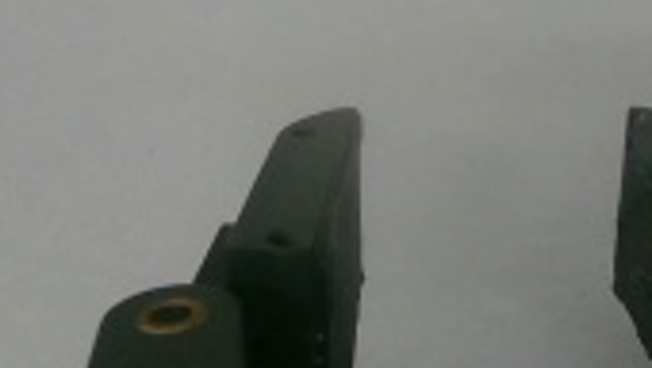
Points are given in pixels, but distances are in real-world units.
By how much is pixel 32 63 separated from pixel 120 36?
2.5 centimetres

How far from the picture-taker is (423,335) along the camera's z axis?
137mm

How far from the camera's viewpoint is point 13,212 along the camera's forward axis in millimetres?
190

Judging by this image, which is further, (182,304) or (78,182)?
(78,182)

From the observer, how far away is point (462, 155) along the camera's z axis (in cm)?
15.3

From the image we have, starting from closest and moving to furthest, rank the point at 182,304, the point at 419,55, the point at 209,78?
the point at 182,304, the point at 419,55, the point at 209,78

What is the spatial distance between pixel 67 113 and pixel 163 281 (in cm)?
6.0

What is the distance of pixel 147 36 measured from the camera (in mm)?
207

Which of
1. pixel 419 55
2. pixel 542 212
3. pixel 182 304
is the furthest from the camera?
pixel 419 55

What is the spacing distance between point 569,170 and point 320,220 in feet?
0.25

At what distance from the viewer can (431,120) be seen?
0.524ft

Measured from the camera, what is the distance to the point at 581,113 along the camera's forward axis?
0.15m

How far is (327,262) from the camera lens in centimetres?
7.7

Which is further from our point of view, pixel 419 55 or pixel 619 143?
pixel 419 55

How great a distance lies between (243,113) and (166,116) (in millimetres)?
19

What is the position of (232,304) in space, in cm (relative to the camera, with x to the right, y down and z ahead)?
(-0.8, 1.0, 7.2)

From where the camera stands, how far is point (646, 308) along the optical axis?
9.1 cm

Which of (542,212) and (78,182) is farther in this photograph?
(78,182)

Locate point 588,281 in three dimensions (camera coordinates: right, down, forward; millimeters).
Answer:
(42, 16, 131)

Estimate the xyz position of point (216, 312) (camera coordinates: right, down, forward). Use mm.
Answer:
(-9, 10, 71)

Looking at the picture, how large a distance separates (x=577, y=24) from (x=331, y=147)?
0.281 ft

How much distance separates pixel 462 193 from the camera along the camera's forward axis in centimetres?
14.8

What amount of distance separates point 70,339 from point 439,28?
0.09 meters
